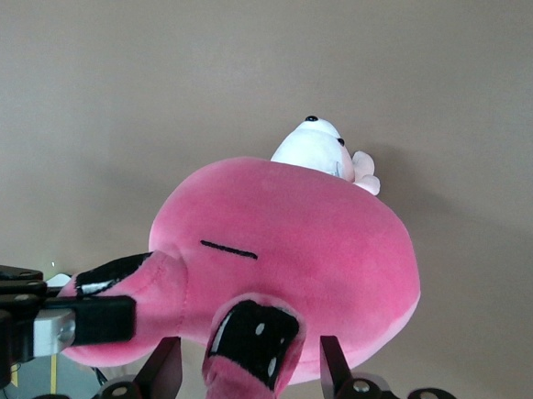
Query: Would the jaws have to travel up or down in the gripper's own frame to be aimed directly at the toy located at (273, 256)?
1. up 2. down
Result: 1
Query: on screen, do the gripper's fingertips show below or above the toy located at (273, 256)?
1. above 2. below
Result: 2
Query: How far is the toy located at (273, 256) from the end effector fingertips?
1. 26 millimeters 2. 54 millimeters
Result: 2
